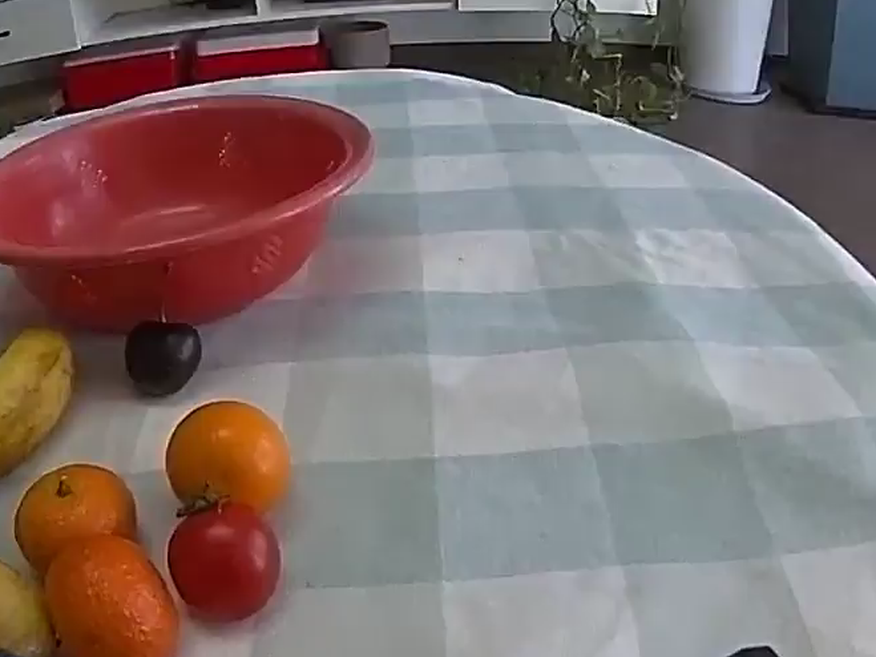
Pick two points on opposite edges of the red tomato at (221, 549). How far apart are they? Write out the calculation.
Physical size ≈ 3.1 cm
Edge pixels: (212, 507), (238, 618)
Apparent size = √((238 - 212)² + (618 - 507)²) = 114 px
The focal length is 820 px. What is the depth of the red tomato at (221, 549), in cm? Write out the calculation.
Depth = focal length · physical size / apparent size = 820 · 3.1 / 114 = 22.3 cm
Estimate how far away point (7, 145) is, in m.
0.567
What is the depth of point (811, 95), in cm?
193.7
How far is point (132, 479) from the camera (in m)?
0.273
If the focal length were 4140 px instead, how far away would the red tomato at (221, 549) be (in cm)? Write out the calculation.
Depth = focal length · physical size / apparent size = 4140 · 3.1 / 114 = 112.6 cm
